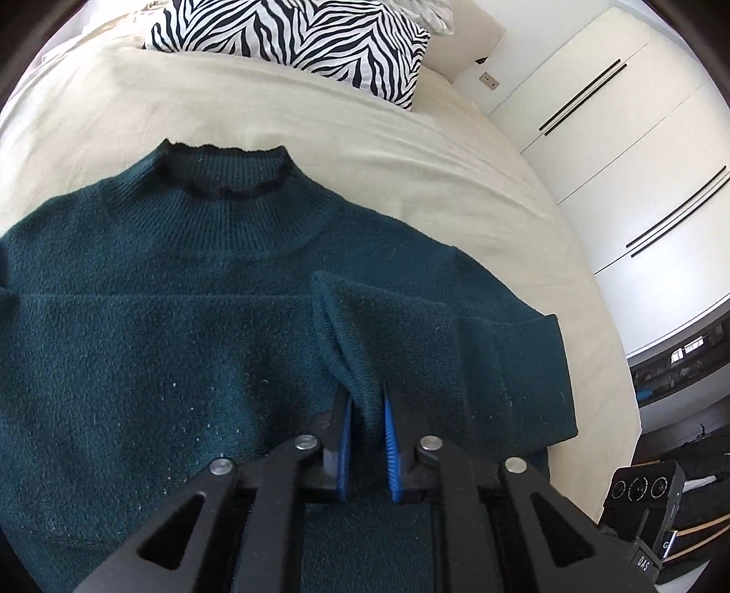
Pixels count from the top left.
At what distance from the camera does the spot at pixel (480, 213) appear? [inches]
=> The spot at pixel (480, 213) sits about 13.5 inches away.
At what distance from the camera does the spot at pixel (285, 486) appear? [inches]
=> The spot at pixel (285, 486) sits about 2.2 inches away.
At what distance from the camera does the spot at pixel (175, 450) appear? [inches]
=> The spot at pixel (175, 450) sits about 3.5 inches away.
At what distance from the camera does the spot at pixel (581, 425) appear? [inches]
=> The spot at pixel (581, 425) sits about 10.9 inches away.
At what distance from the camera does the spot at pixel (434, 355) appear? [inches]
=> The spot at pixel (434, 355) sits about 5.9 inches away.
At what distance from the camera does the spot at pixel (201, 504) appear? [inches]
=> The spot at pixel (201, 504) sits about 2.0 inches away.
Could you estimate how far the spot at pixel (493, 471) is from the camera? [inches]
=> Roughly 2.6 inches from the viewpoint.
